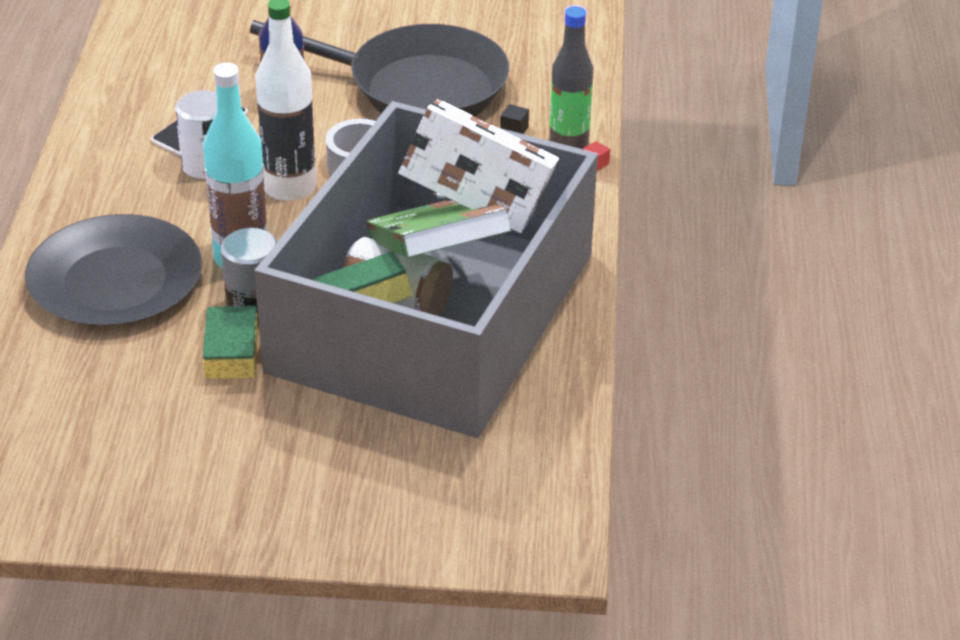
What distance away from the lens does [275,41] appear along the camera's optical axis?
2.687 meters

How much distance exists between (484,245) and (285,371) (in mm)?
375

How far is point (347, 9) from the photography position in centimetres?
322.0

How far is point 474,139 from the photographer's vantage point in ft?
8.294

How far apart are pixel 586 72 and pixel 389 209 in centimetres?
34.2

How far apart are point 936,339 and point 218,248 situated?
1668 mm

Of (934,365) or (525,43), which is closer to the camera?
(525,43)

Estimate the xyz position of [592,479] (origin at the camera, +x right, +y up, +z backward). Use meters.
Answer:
(0.136, -0.193, -2.416)

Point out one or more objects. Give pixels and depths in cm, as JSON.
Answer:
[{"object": "book", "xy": [436, 227], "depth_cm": 247.7}, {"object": "bottle", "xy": [572, 85], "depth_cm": 283.5}]

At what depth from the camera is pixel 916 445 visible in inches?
141.59

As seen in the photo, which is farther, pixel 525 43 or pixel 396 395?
pixel 525 43

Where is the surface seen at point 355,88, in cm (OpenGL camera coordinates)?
(-19.0, 35.4, -304.9)

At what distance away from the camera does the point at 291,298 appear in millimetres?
2448

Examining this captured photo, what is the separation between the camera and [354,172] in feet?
8.646

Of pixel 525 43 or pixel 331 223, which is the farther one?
pixel 525 43

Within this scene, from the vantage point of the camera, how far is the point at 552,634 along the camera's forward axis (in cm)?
325.0

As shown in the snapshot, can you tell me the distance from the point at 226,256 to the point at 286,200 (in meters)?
0.287

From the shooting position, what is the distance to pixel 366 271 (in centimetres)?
252.9
